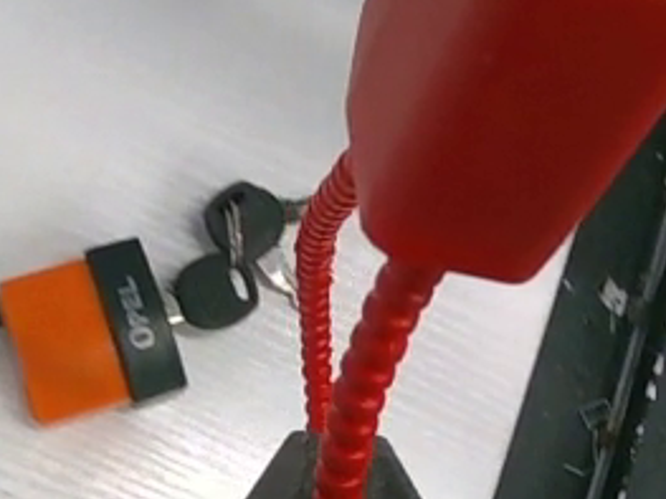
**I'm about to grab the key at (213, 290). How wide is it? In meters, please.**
~0.024 m

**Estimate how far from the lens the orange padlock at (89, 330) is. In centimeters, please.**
~26.7 cm

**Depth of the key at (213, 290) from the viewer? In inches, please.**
~11.3 in

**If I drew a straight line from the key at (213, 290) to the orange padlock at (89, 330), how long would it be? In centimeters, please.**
~3.9 cm

